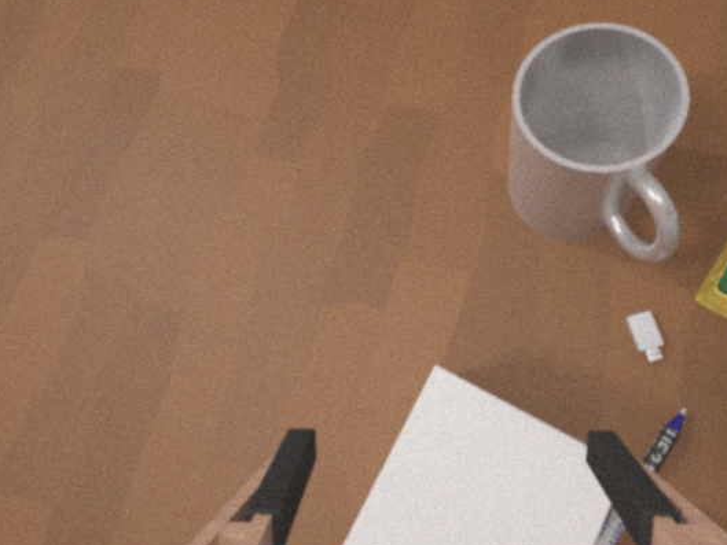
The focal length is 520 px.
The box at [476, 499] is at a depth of 8 in.
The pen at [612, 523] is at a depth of 10 in.
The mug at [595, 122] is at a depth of 12 in.
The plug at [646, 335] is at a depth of 11 in.
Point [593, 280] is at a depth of 12 in.
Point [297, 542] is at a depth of 12 in.
